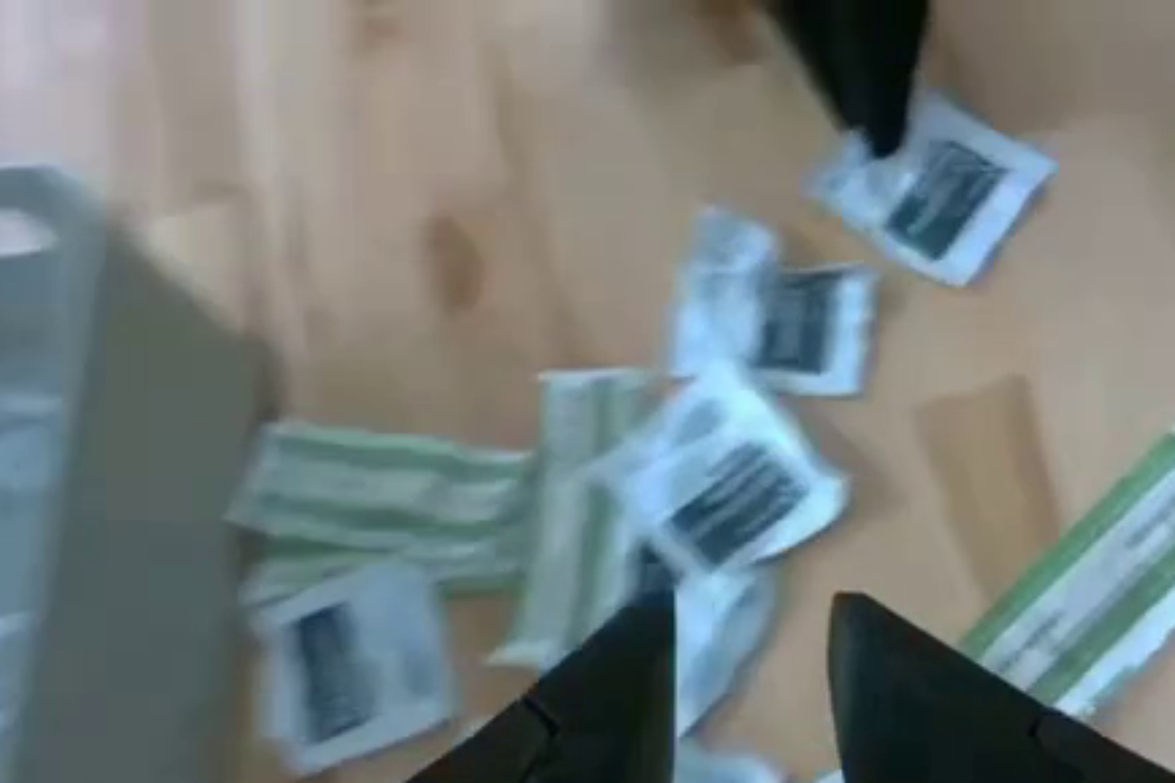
**Question:** Depth to the dark printed label seen at (959,177), please. Give it in metres. Answer in a sentence.
**Answer:** The range from the camera to the dark printed label seen at (959,177) is 0.254 m.

**Question:** will need to grip the dark printed label seen at (959,177), how wide is it
Give it in metres. Answer in a sentence.
**Answer:** The estimated width of the dark printed label seen at (959,177) is 0.019 m.

